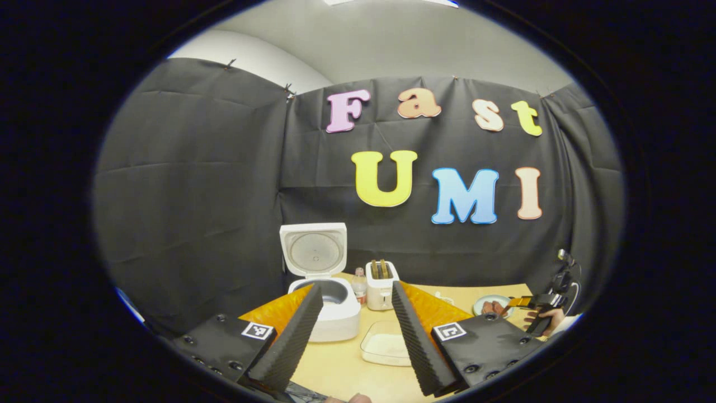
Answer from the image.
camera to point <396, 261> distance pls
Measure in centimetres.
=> 98.4
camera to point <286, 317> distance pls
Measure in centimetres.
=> 9.0
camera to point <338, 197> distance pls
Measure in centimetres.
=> 107.9
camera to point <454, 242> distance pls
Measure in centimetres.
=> 86.7
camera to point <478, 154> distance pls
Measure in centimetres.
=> 79.0
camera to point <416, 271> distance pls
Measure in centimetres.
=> 94.7
